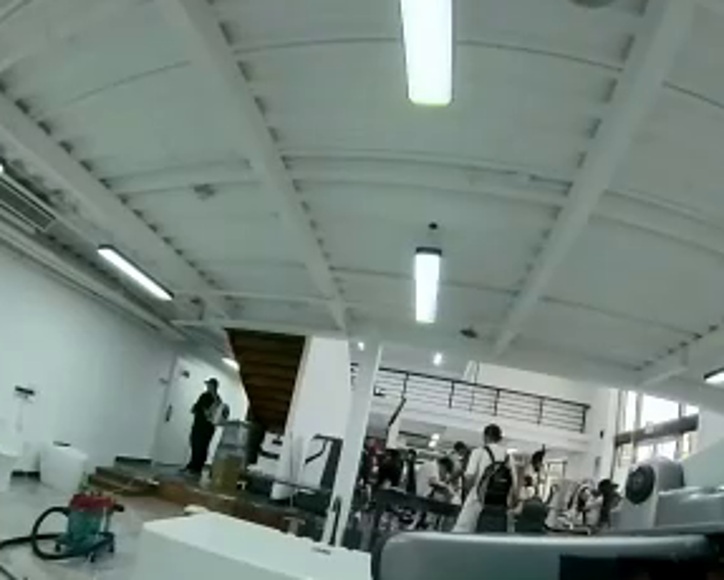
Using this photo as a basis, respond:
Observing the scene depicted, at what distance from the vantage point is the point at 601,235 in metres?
2.71

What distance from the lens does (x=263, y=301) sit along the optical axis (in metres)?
5.12

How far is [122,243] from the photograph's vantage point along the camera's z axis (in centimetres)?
409.8

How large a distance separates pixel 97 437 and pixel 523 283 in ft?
19.22

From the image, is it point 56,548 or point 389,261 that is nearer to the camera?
point 56,548

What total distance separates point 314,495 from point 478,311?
3.15m

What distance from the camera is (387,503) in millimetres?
3911

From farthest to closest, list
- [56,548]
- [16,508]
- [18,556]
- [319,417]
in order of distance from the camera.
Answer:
[319,417] > [16,508] > [56,548] > [18,556]

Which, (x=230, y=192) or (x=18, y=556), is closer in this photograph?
(x=18, y=556)

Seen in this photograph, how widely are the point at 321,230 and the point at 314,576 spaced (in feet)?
9.24

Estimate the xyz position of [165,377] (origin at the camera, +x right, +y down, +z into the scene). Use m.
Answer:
(-3.457, 1.356, 6.133)

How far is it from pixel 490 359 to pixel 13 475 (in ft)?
20.28

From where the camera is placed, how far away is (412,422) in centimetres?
820.9

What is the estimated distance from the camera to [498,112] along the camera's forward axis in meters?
2.10

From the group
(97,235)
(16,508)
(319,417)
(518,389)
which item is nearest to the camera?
(16,508)

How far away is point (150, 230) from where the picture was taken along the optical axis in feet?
12.47

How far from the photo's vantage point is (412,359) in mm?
8575

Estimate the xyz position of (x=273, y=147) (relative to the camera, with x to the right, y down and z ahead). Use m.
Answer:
(-0.570, -0.970, 2.626)

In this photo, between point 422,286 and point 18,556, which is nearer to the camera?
point 18,556

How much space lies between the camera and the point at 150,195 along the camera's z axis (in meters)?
3.29

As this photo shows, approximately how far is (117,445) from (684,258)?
7201mm

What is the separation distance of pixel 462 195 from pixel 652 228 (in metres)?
1.33

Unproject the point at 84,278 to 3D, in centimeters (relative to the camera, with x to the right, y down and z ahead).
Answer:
(-340.2, -35.4, 426.5)
